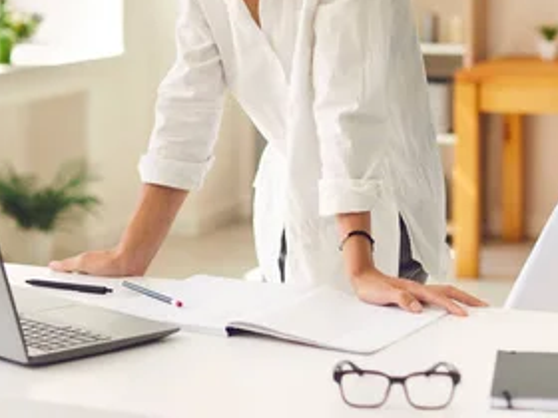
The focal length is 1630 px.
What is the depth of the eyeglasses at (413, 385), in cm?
173.9
